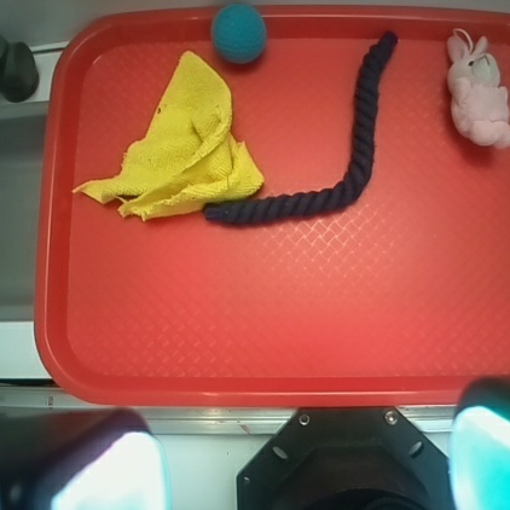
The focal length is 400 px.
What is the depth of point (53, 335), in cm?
27.7
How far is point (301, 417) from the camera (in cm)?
27.7
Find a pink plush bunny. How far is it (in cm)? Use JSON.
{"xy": [479, 91], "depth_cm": 27.6}
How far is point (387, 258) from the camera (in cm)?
29.7
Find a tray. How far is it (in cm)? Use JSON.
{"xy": [308, 314], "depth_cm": 29.2}
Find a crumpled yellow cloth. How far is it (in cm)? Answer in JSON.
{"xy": [187, 150], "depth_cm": 28.1}
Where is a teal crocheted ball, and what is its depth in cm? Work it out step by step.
Pixel: (237, 29)
Opposite edges: (212, 33), (266, 33)
Span in pixels = 266 − 212 = 54 px
Real span ≈ 4.0 cm
Depth = focal length × real span ÷ span in pixels = 400 × 4.0 ÷ 54 = 29.6 cm
